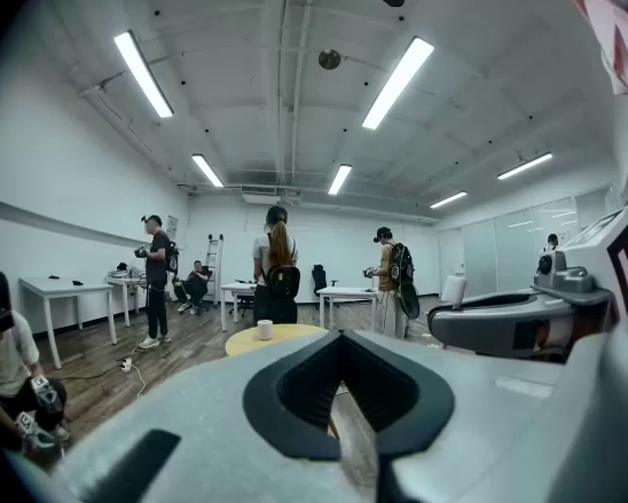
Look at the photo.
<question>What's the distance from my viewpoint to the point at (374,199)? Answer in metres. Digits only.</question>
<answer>4.91</answer>
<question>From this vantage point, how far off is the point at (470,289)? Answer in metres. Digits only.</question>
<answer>3.84</answer>
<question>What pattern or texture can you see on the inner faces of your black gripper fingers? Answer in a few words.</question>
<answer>Fine ridges</answer>
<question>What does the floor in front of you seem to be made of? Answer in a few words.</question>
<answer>Wood or wood-look planks</answer>
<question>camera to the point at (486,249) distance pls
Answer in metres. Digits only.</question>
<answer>3.38</answer>
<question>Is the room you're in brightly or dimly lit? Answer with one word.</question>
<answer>Brightly</answer>
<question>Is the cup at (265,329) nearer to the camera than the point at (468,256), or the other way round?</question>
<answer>cup at (265,329)</answer>
